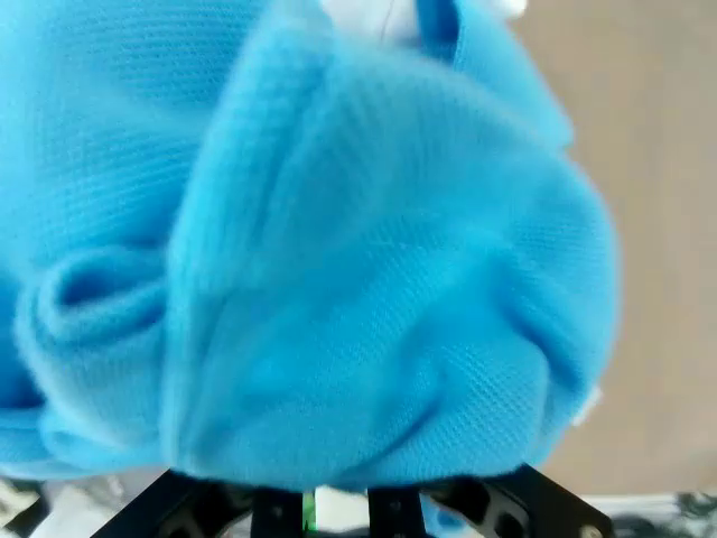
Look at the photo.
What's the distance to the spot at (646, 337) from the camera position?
226 millimeters
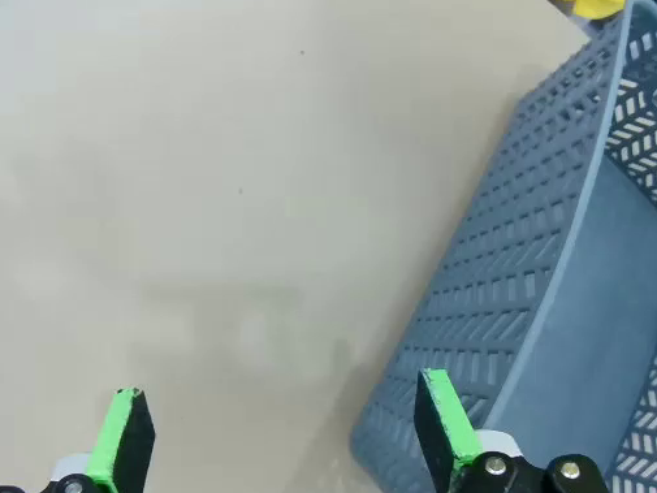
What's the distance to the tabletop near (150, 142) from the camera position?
244 millimeters
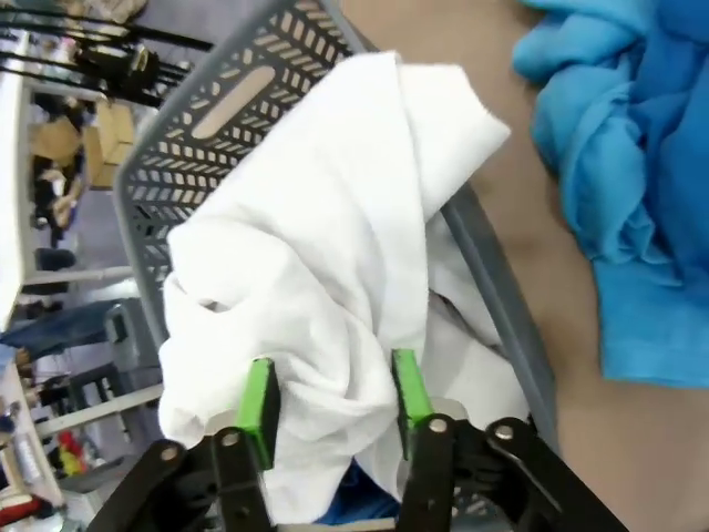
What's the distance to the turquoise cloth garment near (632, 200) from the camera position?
165 millimeters
